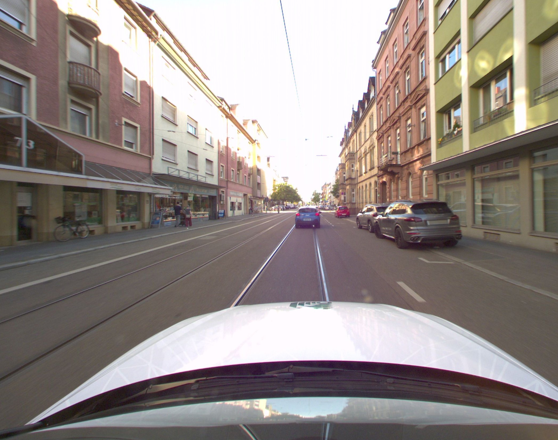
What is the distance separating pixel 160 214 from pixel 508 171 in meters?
19.2

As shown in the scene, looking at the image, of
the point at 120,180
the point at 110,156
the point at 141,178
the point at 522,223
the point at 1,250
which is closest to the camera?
the point at 522,223

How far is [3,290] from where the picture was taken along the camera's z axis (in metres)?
5.65

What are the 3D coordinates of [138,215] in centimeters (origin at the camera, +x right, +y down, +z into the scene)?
(-922, -36, 1843)

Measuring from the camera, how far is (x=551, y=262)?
5591mm

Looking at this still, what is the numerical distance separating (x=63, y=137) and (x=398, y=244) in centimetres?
1502

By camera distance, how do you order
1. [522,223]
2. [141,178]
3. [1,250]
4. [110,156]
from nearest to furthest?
[522,223]
[1,250]
[110,156]
[141,178]

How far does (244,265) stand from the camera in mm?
6872

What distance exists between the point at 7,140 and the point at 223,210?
2141 cm

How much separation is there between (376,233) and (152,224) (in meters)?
14.6

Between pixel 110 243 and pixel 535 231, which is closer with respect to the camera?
pixel 535 231

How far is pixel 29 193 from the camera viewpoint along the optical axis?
38.5 ft

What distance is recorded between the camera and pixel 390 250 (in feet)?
27.3

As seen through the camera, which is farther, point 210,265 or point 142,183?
point 142,183

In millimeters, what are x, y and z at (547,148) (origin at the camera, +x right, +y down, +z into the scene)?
(7813, -2051, 6563)

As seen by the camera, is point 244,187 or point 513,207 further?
point 244,187

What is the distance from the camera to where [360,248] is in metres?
8.90

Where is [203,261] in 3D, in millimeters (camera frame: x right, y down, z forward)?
(-2034, 1130, 7528)

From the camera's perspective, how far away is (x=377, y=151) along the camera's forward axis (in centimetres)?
2488

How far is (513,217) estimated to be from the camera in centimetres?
838

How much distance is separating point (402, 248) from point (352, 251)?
186 cm

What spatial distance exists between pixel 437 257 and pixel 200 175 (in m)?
23.7

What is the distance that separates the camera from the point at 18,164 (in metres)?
9.36
